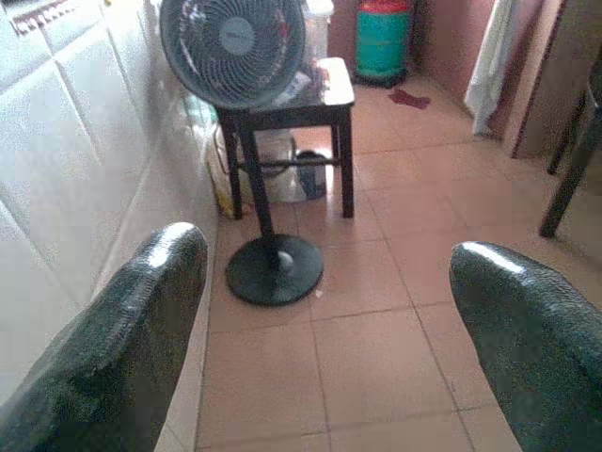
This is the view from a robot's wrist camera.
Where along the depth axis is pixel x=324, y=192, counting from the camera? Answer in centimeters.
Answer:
around 132.0 cm
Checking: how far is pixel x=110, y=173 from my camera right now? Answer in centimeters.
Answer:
around 53.8 cm
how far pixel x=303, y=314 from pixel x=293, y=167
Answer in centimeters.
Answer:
around 42.2 cm
